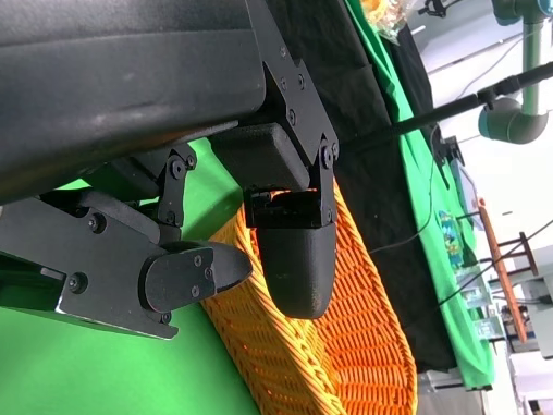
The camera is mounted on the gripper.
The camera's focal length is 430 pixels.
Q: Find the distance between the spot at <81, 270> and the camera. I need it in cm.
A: 8.2 cm
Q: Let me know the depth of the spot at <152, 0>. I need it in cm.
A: 6.7 cm
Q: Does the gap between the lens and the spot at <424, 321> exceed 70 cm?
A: yes
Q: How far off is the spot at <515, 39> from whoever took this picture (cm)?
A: 161.8 cm
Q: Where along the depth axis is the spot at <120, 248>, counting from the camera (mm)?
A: 92 mm
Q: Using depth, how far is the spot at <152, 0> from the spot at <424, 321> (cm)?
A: 103.9 cm
